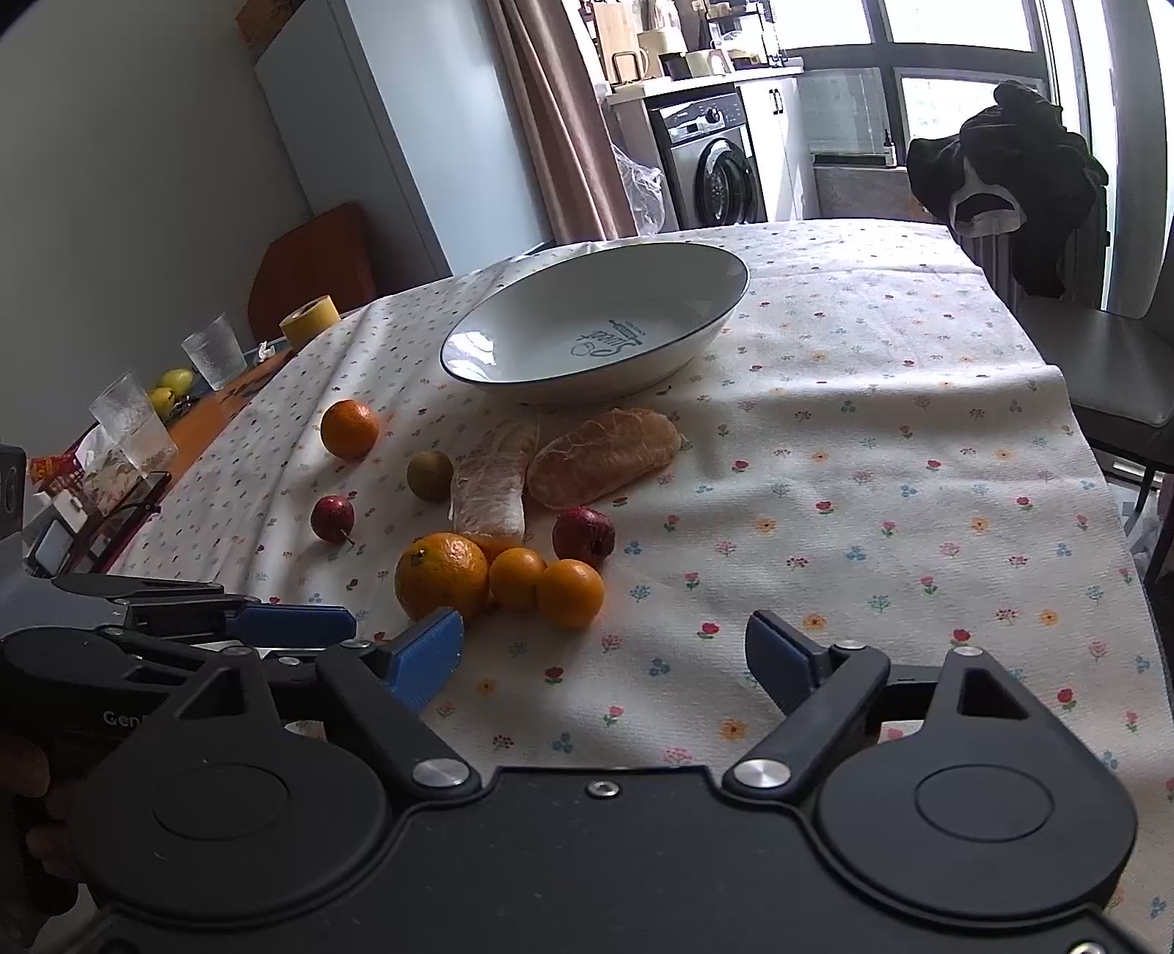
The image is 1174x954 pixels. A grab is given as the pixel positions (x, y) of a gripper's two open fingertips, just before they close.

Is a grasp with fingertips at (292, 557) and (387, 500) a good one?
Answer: Yes

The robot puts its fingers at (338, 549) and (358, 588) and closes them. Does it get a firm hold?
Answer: No

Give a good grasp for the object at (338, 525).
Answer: [[301, 550], [377, 505]]

